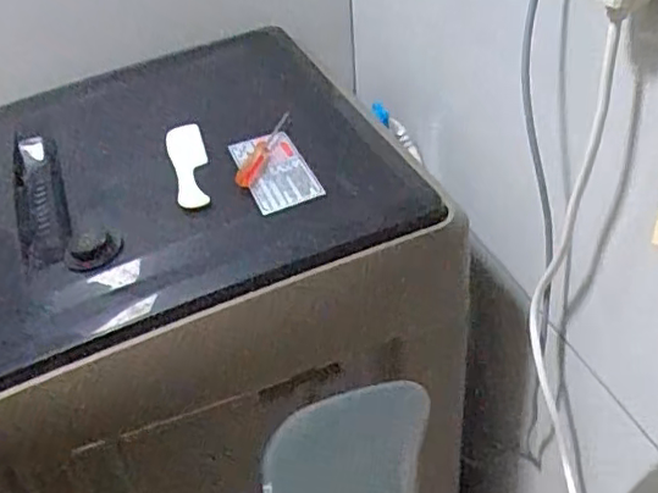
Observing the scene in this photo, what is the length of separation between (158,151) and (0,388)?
297 mm

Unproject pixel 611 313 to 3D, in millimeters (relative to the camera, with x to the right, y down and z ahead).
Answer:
(257, 61, 633)

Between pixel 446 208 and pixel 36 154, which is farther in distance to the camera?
pixel 36 154

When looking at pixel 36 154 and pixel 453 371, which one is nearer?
pixel 453 371

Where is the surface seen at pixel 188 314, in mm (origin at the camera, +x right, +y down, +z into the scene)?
(-116, 56, 585)

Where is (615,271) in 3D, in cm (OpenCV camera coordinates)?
(25.6, 2.2, 61.9)

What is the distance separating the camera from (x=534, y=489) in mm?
824

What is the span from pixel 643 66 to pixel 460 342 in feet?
0.93

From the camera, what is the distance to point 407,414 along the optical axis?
368mm

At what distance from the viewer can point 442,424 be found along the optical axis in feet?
2.25

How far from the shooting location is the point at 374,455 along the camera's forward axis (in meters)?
0.35

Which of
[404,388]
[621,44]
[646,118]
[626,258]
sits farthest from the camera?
[626,258]

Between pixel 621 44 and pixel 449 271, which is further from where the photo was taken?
pixel 449 271

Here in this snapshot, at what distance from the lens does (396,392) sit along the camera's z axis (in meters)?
0.38

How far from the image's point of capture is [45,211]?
0.74 metres

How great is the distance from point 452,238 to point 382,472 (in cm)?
30.1

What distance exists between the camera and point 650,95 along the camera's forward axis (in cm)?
51.4

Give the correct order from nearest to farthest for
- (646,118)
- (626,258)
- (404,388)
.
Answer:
(404,388), (646,118), (626,258)

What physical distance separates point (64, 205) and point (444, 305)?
41.1 cm

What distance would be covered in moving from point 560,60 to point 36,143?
22.91 inches

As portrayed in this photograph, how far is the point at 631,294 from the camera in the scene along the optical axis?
61.5 cm

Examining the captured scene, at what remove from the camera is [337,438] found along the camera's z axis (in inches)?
13.75

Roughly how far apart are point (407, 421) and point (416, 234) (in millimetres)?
263
